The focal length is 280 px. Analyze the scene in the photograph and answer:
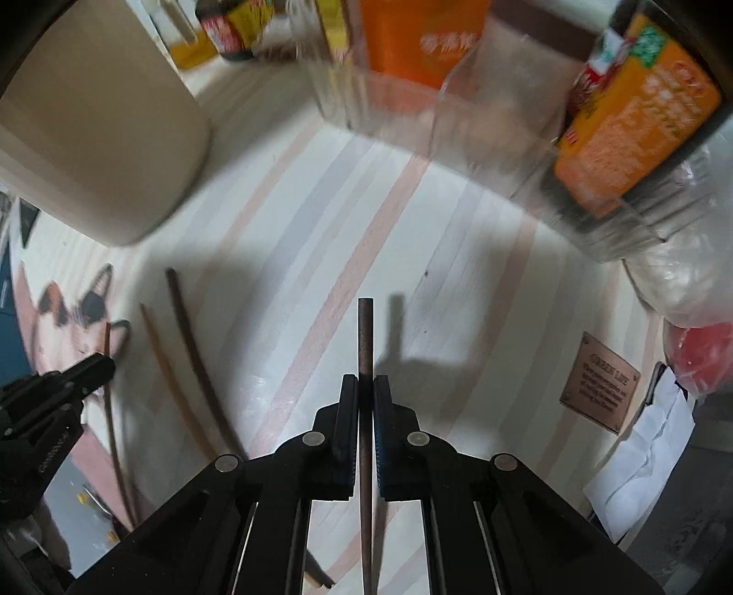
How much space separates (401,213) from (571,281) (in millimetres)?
111

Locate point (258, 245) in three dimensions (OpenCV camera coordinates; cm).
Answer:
(-6.2, -3.9, 15.4)

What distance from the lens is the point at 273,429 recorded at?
13.8cm

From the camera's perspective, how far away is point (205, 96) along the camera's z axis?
0.608ft

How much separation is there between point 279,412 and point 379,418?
74mm

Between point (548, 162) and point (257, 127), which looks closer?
point (548, 162)

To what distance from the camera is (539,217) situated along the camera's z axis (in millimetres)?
142

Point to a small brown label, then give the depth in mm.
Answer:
(600, 382), 127 mm

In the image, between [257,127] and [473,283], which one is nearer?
[473,283]

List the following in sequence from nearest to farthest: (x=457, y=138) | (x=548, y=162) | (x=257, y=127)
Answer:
(x=548, y=162), (x=457, y=138), (x=257, y=127)

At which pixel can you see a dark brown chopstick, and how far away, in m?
(365, 338), 0.117 m

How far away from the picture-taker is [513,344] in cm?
13.6

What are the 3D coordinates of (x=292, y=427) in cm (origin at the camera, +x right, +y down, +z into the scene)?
(-3.8, 6.1, 13.8)

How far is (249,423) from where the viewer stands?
0.140 m

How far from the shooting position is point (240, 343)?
5.76 inches

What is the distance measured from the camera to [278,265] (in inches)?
5.95

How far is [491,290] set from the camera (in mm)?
141

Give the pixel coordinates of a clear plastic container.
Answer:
(458, 114)

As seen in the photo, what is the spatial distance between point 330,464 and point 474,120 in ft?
0.513

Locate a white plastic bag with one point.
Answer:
(677,274)

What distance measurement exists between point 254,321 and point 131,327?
0.361 feet
